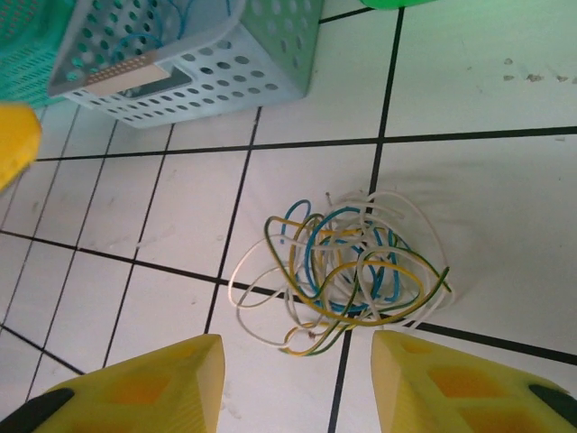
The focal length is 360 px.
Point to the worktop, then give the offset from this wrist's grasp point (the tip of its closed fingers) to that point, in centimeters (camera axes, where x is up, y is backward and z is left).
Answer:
(505,180), offset (5.3, -7.7, -10.2)

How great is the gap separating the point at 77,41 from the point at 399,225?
306 millimetres

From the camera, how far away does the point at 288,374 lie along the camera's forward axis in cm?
20.1

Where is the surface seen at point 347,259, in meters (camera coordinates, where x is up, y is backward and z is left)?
(-0.022, -0.201, -0.033)

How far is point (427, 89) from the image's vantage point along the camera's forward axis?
204 mm

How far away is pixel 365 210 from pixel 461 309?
69mm

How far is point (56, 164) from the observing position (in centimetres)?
43.1

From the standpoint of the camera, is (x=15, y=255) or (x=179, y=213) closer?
(x=179, y=213)

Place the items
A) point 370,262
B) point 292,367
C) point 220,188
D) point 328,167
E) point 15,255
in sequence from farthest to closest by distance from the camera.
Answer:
point 15,255, point 220,188, point 328,167, point 292,367, point 370,262

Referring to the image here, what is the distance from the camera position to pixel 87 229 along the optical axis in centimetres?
35.5

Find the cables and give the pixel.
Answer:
[338, 280]

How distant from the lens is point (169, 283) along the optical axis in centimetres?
27.2

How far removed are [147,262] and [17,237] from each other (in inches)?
10.25

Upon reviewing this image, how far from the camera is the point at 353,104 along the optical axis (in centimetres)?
22.7

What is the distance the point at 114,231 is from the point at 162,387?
0.297m

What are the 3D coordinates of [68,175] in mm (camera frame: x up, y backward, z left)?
(52, -407, 253)

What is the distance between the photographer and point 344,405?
18.1 cm

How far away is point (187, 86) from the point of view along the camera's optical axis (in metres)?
0.244

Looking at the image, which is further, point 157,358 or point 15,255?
point 15,255
